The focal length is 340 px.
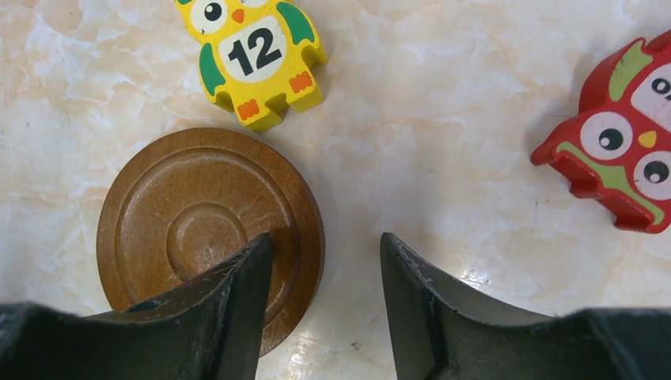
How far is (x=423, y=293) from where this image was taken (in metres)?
0.083

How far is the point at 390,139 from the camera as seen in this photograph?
0.154m

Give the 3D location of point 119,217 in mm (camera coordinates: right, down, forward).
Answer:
(-103, 12, 162)

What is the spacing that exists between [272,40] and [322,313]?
0.399ft

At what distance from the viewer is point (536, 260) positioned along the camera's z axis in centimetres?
14.4

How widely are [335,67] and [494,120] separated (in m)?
0.075

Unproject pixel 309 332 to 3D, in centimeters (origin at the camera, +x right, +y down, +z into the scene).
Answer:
(-1.2, 6.5, 15.7)

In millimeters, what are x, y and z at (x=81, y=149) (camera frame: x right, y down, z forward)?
(-133, -23, 177)

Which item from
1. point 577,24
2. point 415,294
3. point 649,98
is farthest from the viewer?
point 577,24

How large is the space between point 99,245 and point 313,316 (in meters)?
0.108

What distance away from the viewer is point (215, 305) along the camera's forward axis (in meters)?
0.075

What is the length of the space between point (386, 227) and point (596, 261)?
87mm

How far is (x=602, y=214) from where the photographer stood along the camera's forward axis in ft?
0.459

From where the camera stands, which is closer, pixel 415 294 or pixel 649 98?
pixel 415 294

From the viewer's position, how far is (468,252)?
0.148 m

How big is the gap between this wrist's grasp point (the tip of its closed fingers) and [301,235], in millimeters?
11

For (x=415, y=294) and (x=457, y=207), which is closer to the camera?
(x=415, y=294)

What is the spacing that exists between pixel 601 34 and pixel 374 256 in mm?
134

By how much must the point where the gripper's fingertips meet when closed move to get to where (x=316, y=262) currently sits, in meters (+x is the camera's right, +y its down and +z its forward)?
(-0.004, 0.010, 0.002)

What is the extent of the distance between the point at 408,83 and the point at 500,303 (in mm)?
106

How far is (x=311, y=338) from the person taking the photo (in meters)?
0.157

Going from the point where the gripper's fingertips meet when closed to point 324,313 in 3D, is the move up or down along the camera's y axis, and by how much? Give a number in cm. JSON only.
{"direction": "down", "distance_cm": 3.5}

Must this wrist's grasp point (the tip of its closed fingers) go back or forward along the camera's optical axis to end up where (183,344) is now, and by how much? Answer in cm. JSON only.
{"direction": "back", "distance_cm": 9.3}

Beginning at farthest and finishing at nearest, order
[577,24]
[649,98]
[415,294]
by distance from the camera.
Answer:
[577,24], [649,98], [415,294]

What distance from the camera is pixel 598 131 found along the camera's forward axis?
124mm

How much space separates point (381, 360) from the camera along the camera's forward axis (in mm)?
152
